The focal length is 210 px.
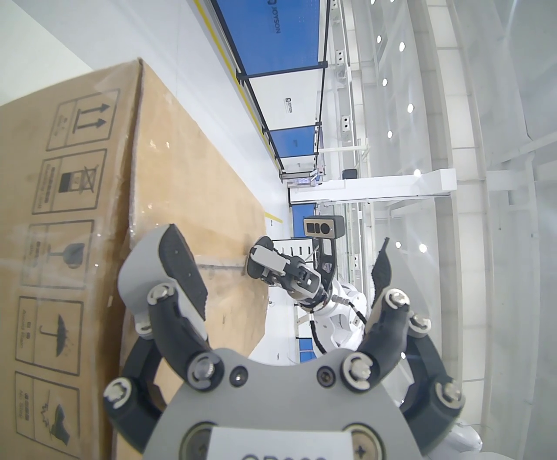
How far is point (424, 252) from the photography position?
489.1 cm

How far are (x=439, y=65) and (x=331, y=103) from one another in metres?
2.33

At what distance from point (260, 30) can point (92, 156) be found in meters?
2.68

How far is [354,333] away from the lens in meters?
0.36

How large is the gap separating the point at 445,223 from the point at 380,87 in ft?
12.86

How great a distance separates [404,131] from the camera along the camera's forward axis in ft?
16.32

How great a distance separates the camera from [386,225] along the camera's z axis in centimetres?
622.6

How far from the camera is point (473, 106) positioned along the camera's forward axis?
3578 mm

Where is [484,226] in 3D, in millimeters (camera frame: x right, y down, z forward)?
(3737, -78, 3632)

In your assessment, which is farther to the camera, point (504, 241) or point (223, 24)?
point (504, 241)

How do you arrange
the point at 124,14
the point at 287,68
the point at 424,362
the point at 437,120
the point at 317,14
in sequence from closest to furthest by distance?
the point at 424,362, the point at 124,14, the point at 317,14, the point at 287,68, the point at 437,120

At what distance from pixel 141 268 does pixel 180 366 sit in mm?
39

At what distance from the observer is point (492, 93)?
3.16m

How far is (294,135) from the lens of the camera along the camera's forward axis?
378.3 centimetres

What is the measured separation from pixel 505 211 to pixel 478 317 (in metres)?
1.96

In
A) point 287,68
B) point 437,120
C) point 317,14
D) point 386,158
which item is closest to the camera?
point 317,14

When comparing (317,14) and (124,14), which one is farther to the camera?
(317,14)

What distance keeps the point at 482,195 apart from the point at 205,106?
4805mm

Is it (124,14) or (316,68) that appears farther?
(316,68)

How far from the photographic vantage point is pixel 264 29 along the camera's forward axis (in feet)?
6.32

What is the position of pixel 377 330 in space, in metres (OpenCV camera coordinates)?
(0.033, 0.034, 0.070)

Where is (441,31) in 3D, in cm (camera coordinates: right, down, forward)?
(318.1, -398.8, 367.1)

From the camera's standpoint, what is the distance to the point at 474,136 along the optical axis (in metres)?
3.66
